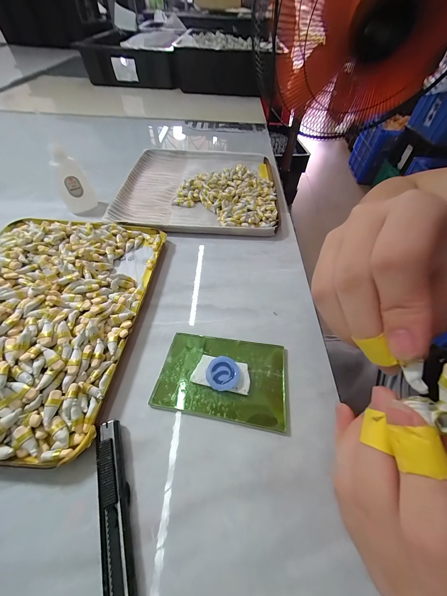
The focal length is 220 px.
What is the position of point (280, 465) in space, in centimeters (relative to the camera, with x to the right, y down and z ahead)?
(4.0, 11.7, 15.5)

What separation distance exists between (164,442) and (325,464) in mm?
116

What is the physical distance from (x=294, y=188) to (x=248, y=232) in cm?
156.6

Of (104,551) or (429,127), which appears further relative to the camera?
(429,127)

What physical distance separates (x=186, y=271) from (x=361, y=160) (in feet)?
7.553

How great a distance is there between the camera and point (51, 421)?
152 mm

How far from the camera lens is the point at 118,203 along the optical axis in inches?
12.60

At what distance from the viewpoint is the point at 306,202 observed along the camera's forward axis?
1886mm

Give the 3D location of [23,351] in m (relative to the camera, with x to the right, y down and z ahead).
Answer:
(-0.148, 0.040, 0.164)

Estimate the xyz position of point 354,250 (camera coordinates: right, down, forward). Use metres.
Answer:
(0.064, -0.023, 0.108)

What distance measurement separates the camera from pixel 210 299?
238 mm

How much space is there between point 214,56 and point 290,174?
0.996 m

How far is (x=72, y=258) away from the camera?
22.7 cm

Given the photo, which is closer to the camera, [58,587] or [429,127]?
[58,587]

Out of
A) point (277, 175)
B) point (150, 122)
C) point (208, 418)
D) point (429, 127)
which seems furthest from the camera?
point (429, 127)

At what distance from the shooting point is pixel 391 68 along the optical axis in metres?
0.566

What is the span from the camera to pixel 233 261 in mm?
278

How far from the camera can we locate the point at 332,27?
0.472 metres

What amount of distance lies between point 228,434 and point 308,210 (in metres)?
2.075

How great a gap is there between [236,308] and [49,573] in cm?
21.1

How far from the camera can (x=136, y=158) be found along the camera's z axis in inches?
23.95

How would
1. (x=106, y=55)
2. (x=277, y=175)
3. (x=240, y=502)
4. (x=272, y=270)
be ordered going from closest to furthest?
1. (x=240, y=502)
2. (x=272, y=270)
3. (x=277, y=175)
4. (x=106, y=55)

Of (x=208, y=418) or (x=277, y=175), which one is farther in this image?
(x=277, y=175)
